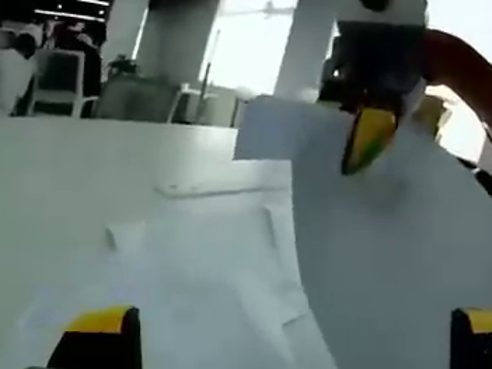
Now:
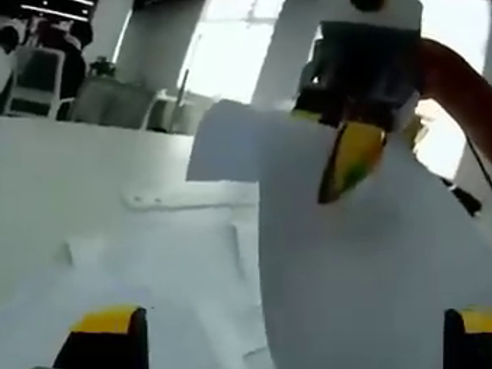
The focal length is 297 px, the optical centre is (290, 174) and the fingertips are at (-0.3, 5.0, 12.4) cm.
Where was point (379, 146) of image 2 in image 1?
[392, 128]
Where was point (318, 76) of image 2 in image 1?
[338, 69]
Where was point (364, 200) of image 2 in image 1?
[381, 174]
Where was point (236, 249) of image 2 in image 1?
[270, 229]
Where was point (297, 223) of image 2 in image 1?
[326, 196]
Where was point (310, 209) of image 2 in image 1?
[335, 181]
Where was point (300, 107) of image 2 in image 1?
[323, 97]
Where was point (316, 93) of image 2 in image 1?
[337, 84]
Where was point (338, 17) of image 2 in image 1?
[351, 17]
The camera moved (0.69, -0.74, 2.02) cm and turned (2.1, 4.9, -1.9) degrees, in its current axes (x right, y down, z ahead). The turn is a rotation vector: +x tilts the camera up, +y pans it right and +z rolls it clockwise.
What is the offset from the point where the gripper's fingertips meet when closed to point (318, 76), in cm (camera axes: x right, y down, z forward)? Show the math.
Same point in image 1: (338, 69)
Lens distortion: small
With the camera's turn undone = (338, 69) rotated by (-2.1, -4.9, 1.9) degrees = (315, 83)
Parallax in y = 83 − 76 = 7 px, too small to triangulate
Estimated depth ≈ 20.0 cm
Right of the camera ≈ 2.0 cm
Down from the camera ≈ -6.9 cm
From the fingertips = (right, down, depth) − fingertips = (2.0, -6.9, 20.0) − (-0.3, 5.0, 12.4) = (2.3, -11.9, 7.6) cm
Is that point where the fingertips would close? no
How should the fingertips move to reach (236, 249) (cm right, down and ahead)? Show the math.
Same point in image 1: (270, 229)
Lens distortion: small
With the camera's turn undone = (270, 229) rotated by (-2.1, -4.9, 1.9) degrees = (242, 240)
Parallax in y = 240 − 249 = -9 px, too small to triangulate
Estimated depth ≈ 37.5 cm
Right of the camera ≈ -7.1 cm
Down from the camera ≈ 9.7 cm
From the fingertips = (right, down, depth) − fingertips = (-7.1, 9.7, 37.5) − (-0.3, 5.0, 12.4) = (-6.8, 4.7, 25.1) cm
Is that point where the fingertips would close? no
